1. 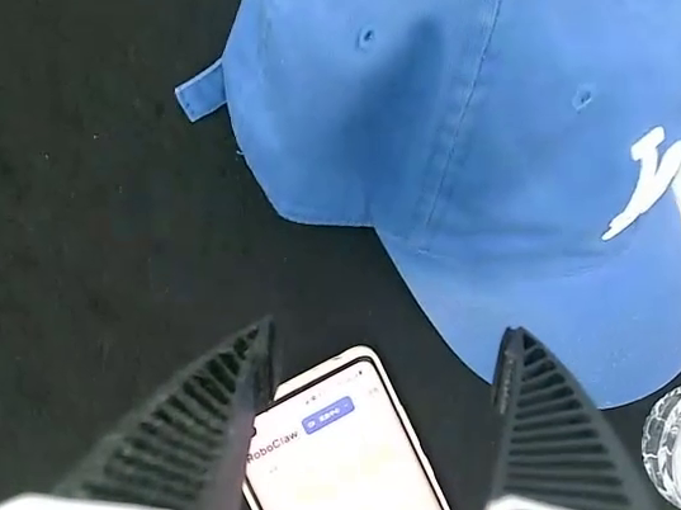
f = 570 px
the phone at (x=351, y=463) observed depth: 238 mm
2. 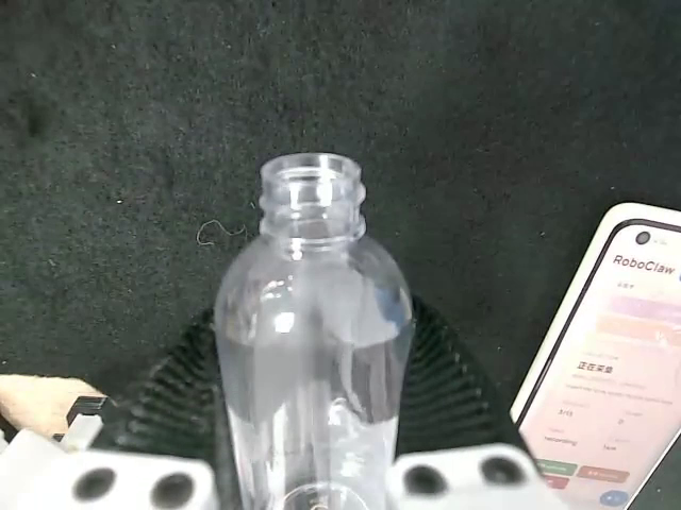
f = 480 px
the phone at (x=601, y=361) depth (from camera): 185 mm
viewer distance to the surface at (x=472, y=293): 184 mm
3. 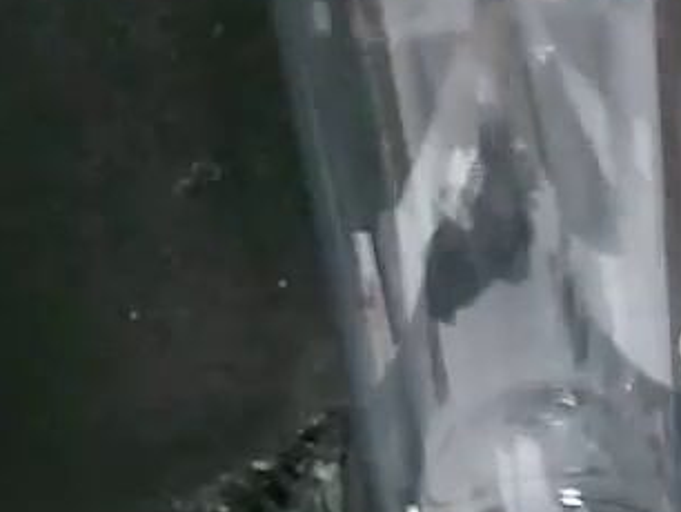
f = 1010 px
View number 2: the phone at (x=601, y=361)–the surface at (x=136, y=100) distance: 192 mm
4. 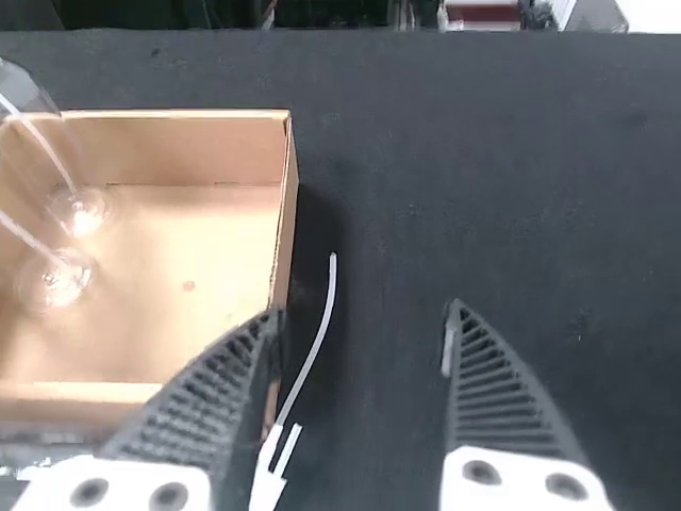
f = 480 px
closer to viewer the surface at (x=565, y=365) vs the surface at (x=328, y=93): the surface at (x=565, y=365)
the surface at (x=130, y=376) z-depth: 269 mm
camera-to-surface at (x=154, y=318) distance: 287 mm
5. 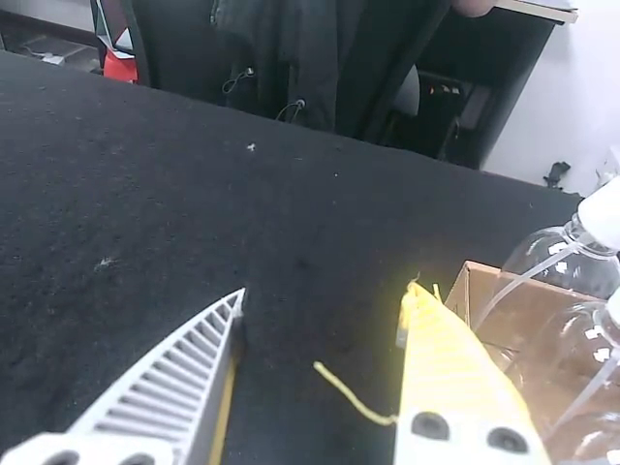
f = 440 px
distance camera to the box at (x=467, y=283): 230 mm
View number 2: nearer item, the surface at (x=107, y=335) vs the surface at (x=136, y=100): the surface at (x=136, y=100)
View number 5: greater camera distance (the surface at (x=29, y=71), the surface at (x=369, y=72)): the surface at (x=369, y=72)
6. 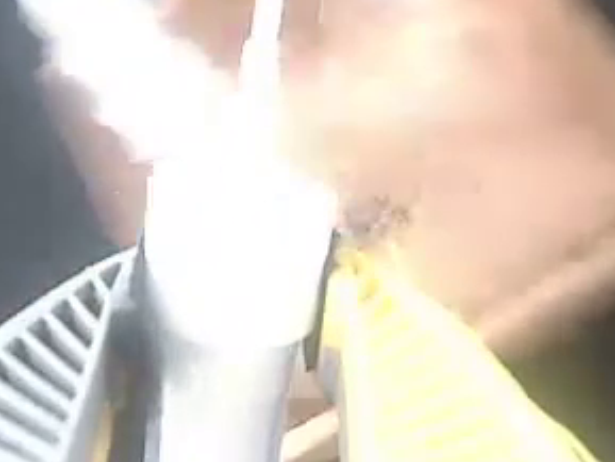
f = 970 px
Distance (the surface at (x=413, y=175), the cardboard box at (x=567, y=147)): 54 mm
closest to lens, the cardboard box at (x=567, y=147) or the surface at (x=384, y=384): the surface at (x=384, y=384)
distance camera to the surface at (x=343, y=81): 365 mm
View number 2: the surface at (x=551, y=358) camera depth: 186 mm
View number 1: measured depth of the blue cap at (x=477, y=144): 176 mm
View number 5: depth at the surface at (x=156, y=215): 301 mm
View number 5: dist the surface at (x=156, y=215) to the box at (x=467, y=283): 202 mm
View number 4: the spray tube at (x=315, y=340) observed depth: 276 mm
